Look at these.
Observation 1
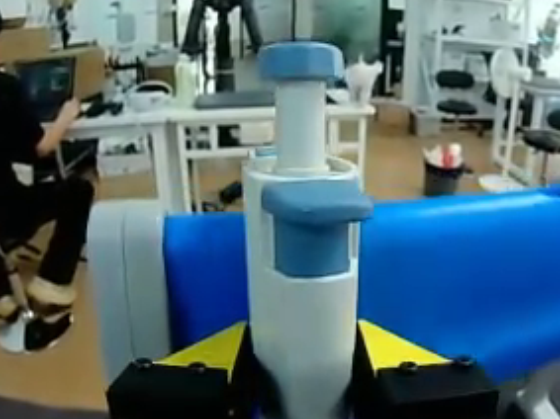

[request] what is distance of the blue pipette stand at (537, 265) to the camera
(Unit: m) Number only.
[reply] 0.12
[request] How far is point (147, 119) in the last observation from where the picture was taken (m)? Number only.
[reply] 1.49
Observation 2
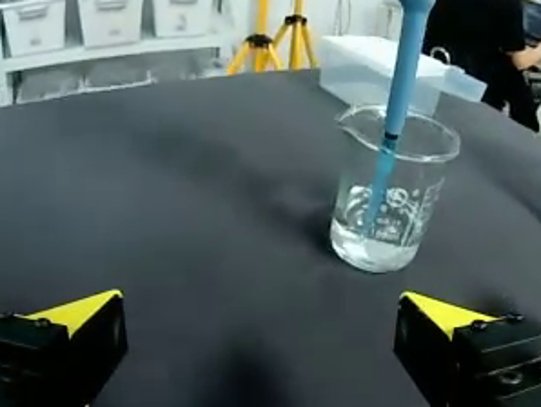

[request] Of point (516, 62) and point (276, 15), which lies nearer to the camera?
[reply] point (516, 62)
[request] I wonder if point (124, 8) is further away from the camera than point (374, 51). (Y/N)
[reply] Y
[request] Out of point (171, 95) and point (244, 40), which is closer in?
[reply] point (171, 95)
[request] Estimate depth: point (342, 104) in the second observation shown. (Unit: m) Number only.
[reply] 0.43
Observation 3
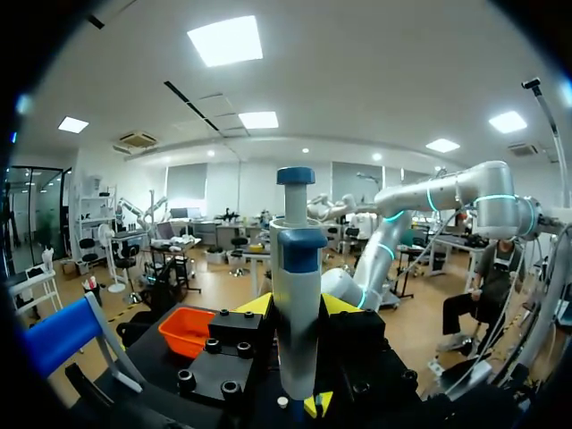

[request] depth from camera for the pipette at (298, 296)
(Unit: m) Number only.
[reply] 0.09
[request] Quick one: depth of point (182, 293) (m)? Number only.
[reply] 2.11
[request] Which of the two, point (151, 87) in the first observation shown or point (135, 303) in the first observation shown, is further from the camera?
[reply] point (151, 87) in the first observation shown
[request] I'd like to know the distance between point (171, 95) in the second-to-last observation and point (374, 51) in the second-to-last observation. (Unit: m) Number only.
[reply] 0.24
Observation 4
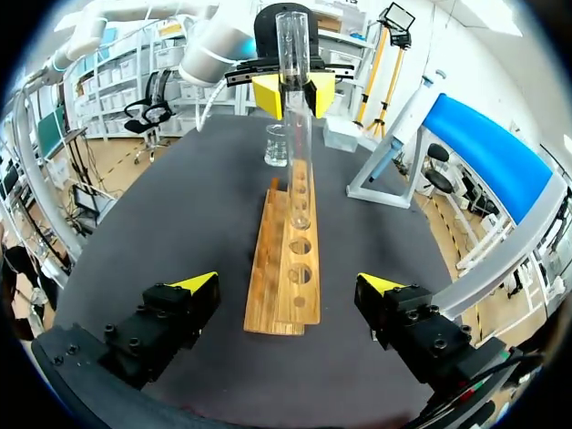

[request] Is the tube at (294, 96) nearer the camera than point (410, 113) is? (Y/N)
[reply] Y
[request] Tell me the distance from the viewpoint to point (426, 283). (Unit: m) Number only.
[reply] 0.25
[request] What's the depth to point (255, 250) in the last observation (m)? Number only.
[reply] 0.26
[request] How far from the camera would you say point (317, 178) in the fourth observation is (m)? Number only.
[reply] 0.42
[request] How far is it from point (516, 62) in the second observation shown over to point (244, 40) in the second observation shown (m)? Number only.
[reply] 1.24
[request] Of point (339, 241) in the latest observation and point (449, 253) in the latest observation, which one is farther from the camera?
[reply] point (449, 253) in the latest observation
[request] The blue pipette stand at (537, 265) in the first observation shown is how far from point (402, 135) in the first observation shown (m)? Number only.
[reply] 4.03
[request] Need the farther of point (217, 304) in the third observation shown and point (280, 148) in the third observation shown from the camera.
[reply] point (280, 148) in the third observation shown
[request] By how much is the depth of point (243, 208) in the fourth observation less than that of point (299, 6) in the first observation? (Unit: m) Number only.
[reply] 4.80
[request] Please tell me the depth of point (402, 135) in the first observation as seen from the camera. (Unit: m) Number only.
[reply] 3.93
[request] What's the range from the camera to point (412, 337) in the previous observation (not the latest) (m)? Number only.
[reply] 1.33
